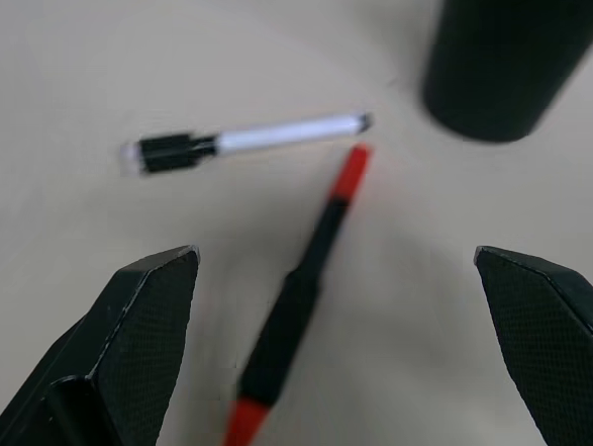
The distance from the camera to the spot at pixel [296, 379] exceeds that to the spot at pixel [129, 318] by 5.4 centimeters.
The distance of the spot at pixel [296, 379] from the spot at pixel [496, 268] is about 6.5 centimeters.
The spot at pixel [524, 366] lies at a distance from the spot at pixel [281, 328] of about 7.0 centimeters.
Measured from the camera, the spot at pixel [524, 366] is 8.0 centimeters away.
Measured point to point, the spot at pixel [372, 428] and the spot at pixel [316, 259] are 5.7 centimeters apart.
